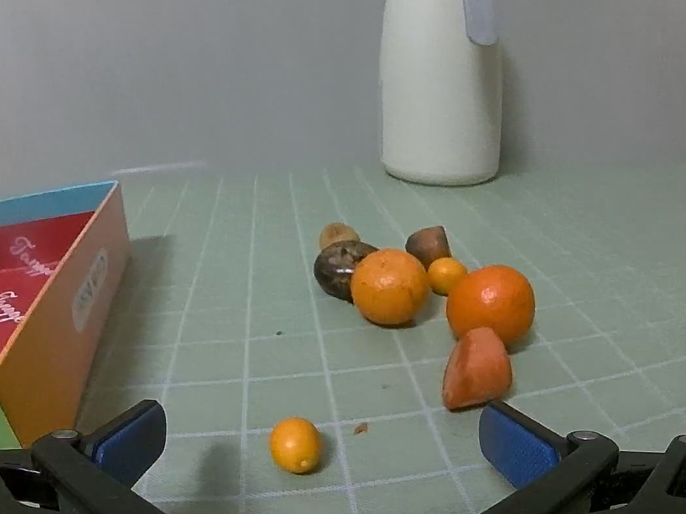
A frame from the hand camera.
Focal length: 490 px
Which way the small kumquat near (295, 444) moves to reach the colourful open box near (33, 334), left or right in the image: left.
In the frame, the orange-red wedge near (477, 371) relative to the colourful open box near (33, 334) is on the right.
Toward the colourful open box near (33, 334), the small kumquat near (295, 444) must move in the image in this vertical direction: up.
